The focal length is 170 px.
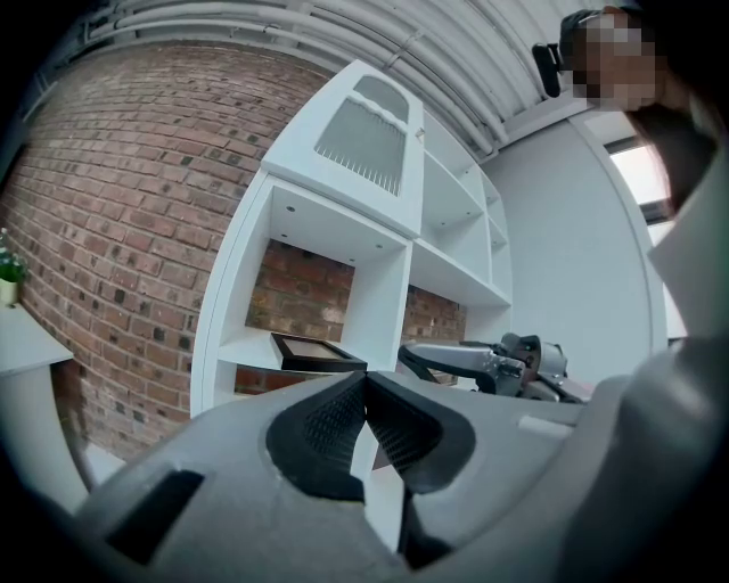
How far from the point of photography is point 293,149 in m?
0.21

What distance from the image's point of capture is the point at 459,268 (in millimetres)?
418

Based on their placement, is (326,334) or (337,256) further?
(326,334)

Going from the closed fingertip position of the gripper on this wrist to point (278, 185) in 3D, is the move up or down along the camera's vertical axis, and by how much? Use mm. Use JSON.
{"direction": "up", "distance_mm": 203}

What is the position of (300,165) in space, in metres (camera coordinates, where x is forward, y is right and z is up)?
(0.213, -0.095, 0.180)

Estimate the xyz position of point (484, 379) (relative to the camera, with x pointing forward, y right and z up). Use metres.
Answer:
(0.123, 0.106, -0.081)

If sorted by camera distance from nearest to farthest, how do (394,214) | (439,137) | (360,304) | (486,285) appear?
(394,214)
(360,304)
(486,285)
(439,137)

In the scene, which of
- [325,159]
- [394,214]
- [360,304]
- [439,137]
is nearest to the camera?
[325,159]

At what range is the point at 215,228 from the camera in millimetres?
391

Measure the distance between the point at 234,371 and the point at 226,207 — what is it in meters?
0.46

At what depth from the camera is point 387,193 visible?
0.952 feet

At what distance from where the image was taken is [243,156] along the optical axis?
0.43 metres

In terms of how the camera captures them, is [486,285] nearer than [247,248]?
No

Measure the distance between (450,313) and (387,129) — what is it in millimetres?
869

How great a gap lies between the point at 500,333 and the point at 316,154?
0.94m

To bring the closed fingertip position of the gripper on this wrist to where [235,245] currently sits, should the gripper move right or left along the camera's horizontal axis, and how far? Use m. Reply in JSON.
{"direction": "left", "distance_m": 0.168}

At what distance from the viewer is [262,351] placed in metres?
0.21

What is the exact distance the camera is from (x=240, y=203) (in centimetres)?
18.5

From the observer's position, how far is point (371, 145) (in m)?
0.30

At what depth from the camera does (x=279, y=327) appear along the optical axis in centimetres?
46.6

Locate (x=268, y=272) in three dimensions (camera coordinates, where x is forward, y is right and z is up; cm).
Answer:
(46.2, -28.1, 4.4)

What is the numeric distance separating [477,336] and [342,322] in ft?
2.25

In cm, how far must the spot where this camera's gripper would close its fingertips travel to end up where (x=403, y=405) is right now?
4.0

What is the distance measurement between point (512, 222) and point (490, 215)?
38.3 cm

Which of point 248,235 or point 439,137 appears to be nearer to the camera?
point 248,235

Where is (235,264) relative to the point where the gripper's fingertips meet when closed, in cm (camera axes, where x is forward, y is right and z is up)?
(6.9, -16.5, 8.2)

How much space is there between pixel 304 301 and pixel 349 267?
0.19 meters
